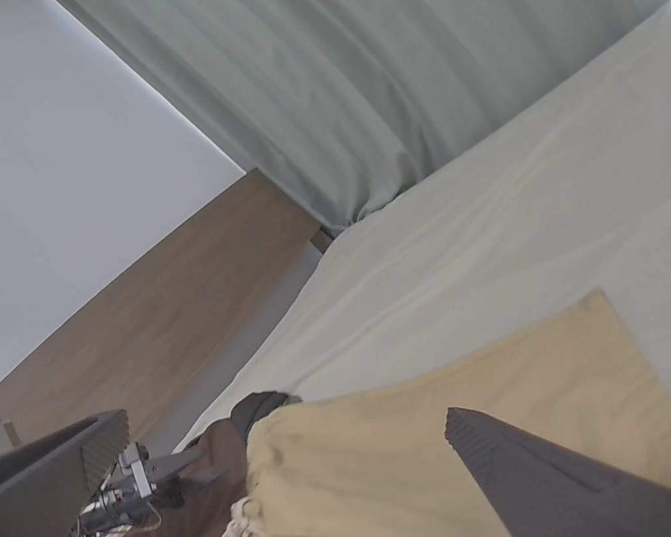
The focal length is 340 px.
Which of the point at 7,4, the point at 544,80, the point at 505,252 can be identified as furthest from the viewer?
the point at 7,4

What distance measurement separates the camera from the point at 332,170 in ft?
4.231

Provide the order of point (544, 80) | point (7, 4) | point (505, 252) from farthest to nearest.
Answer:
1. point (7, 4)
2. point (544, 80)
3. point (505, 252)

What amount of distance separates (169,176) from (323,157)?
0.622m

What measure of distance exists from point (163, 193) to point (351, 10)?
932 mm

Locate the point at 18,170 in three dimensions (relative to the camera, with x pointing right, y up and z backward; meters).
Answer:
(-1.127, 0.340, -0.872)

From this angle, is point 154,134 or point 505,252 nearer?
point 505,252

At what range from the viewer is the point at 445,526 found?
0.703 ft

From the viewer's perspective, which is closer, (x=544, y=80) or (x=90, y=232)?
(x=544, y=80)

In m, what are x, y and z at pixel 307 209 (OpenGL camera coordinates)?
(-0.115, 0.251, -1.436)

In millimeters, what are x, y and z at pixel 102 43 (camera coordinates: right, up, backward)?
(-1122, 1111, -1225)

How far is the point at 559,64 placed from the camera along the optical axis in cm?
75.2

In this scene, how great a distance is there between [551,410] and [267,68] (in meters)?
1.257

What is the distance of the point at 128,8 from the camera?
1.053m

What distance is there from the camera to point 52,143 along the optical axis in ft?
3.192

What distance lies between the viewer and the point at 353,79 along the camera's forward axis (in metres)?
1.002

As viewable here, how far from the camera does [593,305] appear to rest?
28.2 cm

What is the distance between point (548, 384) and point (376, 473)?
180 millimetres

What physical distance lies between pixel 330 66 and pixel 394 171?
0.416m

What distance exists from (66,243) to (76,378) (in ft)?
1.500

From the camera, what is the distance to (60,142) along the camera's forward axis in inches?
39.21

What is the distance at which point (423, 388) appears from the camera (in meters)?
0.385

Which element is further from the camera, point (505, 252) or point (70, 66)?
point (70, 66)
